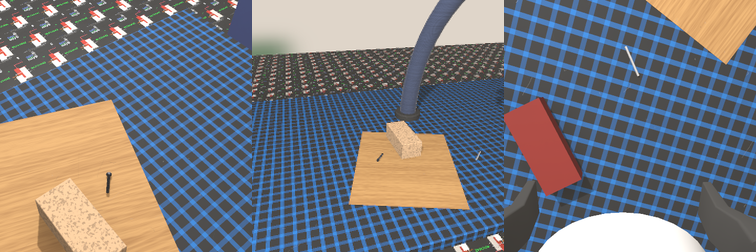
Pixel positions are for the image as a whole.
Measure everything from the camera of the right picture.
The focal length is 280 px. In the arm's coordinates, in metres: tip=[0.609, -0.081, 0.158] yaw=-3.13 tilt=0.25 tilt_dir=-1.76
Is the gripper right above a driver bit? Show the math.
Driver bit: at (632, 61)
Where the gripper would land: (606, 131)
Error right in the image ≈ 0.036 m
Error up in the image ≈ 0.101 m
Image right, in the arm's axes = (cos(yaw), sin(yaw)) = (cos(-3.13), sin(-3.13)) = (-1.000, -0.012)
Image up, in the arm's axes = (-sin(yaw), cos(yaw)) = (0.012, -1.000)
Move = error right * image right + error up * image up = 0.036 * (-1.000, -0.012) + 0.101 * (0.012, -1.000) = (-0.035, -0.101) m
New position = tip + move = (0.609, -0.081) + (-0.035, -0.101) = (0.574, -0.182) m
Length of the move = sqrt((-0.035)^2 + (-0.101)^2) = 0.107 m
Lined up (within 0.02 m)? 0.107 >= 0.02, so no
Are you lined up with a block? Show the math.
Block: at (543, 145)
Where the gripper would land: (606, 131)
Error right in the image ≈ -0.086 m
Error up in the image ≈ -0.015 m
Image right, in the arm's axes = (cos(yaw), sin(yaw)) = (cos(-3.13), sin(-3.13)) = (-1.000, -0.012)
Image up, in the arm's axes = (-sin(yaw), cos(yaw)) = (0.012, -1.000)
Move = error right * image right + error up * image up = -0.086 * (-1.000, -0.012) + (-0.015) * (0.012, -1.000) = (0.086, 0.016) m
New position = tip + move = (0.609, -0.081) + (0.086, 0.016) = (0.695, -0.065) m
Length of the move = sqrt(0.086^2 + 0.016^2) = 0.087 m
Lined up (within 0.02 m)? 0.087 >= 0.02, so no
